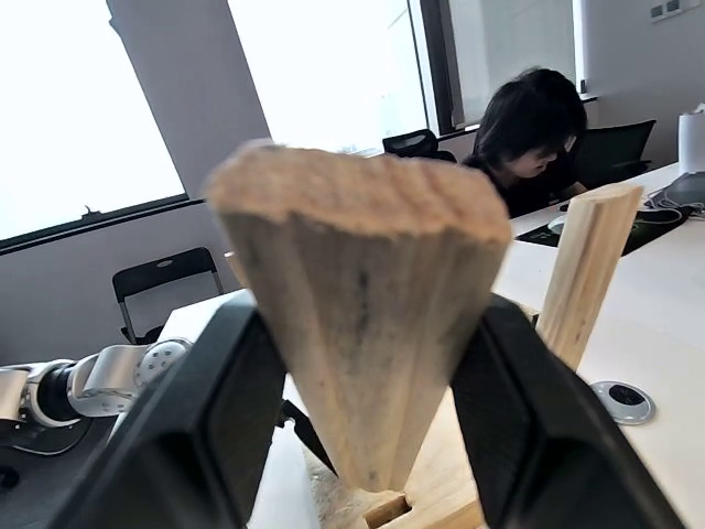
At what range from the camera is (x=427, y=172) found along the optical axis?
6.2 centimetres

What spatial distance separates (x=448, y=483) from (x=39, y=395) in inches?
14.19

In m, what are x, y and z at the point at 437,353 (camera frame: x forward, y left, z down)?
(0.072, -0.017, 0.016)

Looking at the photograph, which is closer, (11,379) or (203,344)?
(203,344)

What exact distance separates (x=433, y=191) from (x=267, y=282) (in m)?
0.034

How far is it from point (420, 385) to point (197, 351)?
50 mm

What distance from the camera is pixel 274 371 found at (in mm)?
76

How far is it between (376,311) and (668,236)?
2.751 feet

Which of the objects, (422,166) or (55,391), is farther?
(55,391)

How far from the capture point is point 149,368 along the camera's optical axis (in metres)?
0.314

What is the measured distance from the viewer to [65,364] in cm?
31.7

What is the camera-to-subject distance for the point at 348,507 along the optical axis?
0.260 m

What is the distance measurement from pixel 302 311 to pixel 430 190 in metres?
0.032

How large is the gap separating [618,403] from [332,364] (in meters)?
0.373

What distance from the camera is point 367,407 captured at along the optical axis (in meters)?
0.089

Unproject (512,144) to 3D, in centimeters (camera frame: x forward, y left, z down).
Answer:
(82.5, -38.0, -33.3)

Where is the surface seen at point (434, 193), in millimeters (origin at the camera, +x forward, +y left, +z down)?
(59, -13, -15)

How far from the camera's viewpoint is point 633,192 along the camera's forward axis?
0.505 feet

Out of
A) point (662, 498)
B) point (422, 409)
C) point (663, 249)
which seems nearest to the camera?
point (662, 498)

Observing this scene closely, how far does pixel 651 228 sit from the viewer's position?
2.264 feet

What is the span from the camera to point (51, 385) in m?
0.300

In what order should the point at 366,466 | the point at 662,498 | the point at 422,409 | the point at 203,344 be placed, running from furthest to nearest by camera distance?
the point at 366,466
the point at 422,409
the point at 203,344
the point at 662,498

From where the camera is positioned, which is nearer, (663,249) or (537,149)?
(663,249)
